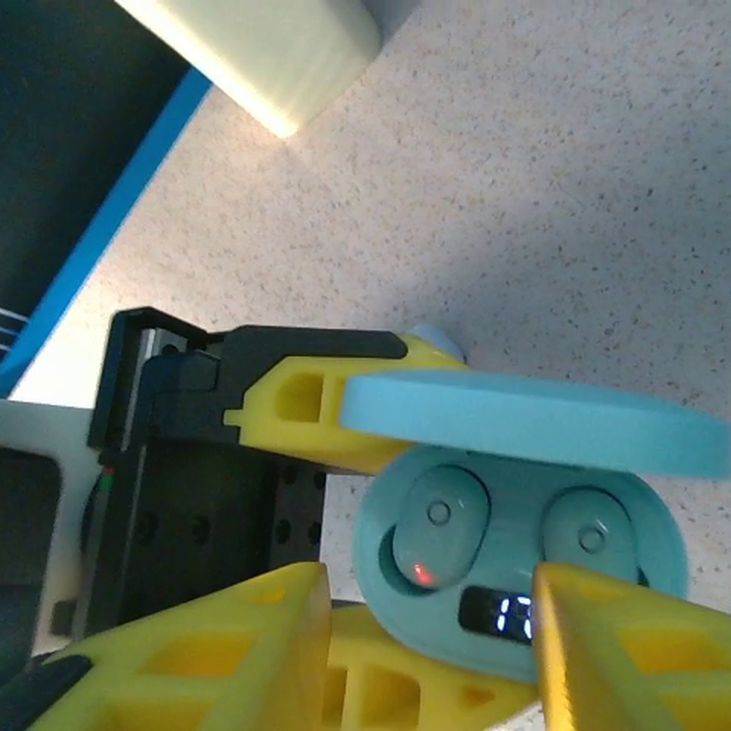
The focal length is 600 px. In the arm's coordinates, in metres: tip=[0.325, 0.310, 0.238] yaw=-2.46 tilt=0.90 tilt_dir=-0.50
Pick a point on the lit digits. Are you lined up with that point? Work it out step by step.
Lit digits: at (503, 614)
Going straight down, the gripper lands at: (459, 592)
Offset right in the image ~ 0.007 m
Offset up in the image ~ -0.004 m
Image right, in the arm's axes = (cos(yaw), sin(yaw)) = (cos(-2.46), sin(-2.46)) = (-0.777, -0.630)
Image up, in the arm's axes = (-sin(yaw), cos(yaw)) = (0.630, -0.777)
Move = offset right * image right + offset up * image up = 0.007 * (-0.777, -0.630) + (-0.004) * (0.630, -0.777) = (-0.008, -0.001) m
Target = tip + move = (0.325, 0.310) + (-0.008, -0.001) = (0.317, 0.309) m
Distance to move = sqrt((-0.008)**2 + (-0.001)**2) = 0.008 m
Lined up (within 0.02 m)? 0.008 < 0.02, so yes
